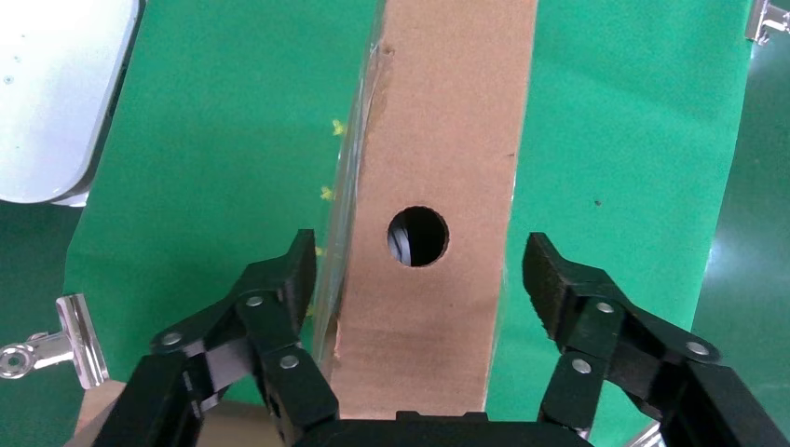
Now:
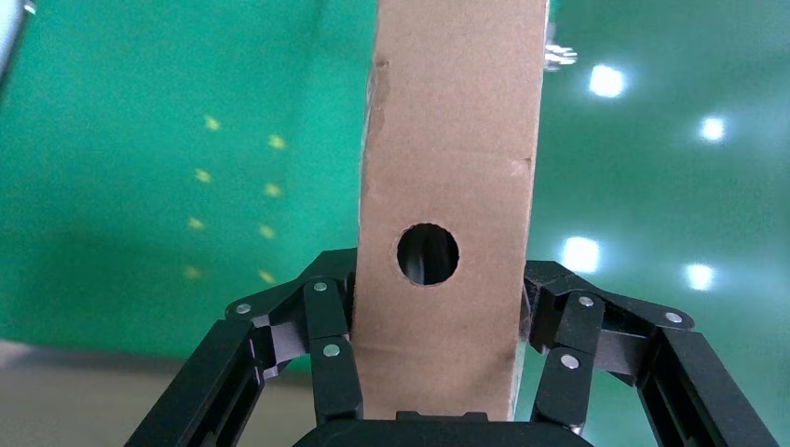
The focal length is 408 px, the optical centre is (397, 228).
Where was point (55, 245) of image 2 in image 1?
[162, 272]
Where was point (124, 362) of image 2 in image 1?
[235, 412]
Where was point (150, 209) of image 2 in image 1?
[263, 230]
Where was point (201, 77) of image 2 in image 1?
[321, 68]
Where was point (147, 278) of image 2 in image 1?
hidden
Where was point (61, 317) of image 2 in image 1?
hidden
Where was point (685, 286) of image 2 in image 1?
out of view
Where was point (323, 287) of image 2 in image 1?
on the gripper
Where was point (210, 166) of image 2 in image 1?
[330, 178]
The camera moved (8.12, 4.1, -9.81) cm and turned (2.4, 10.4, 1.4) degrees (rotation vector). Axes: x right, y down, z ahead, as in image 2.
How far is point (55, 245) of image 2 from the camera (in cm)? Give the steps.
Same point in image 1: (162, 272)
Lens distortion: small
Corrected for the turn = (162, 272) rotated by (-2.4, -10.4, -1.4) degrees = (50, 304)
Shift in y = 304 - 245 = 59 px
Pixels from centre = 304 - 228 = 76 px
Depth = (focal length * move down - pixels from centre * move ahead) / shift = (408 * 4.1 - 76 * (-9.81)) / 59 = (1672.8 - (-745.56)) / 59 = 2418.36 / 59 = 41.0 cm
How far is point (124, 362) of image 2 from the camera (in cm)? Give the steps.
Same point in image 1: (235, 412)
Lens distortion: small
Corrected for the turn = (235, 412) rotated by (-2.4, -10.4, -1.4) degrees = (142, 458)
Shift in y = 458 - 362 = 96 px
Pixels from centre = 458 - 228 = 230 px
Depth = (focal length * move down - pixels from centre * move ahead) / shift = (408 * 4.1 - 230 * (-9.81)) / 96 = (1672.8 - (-2256.3)) / 96 = 3929.1 / 96 = 40.9 cm
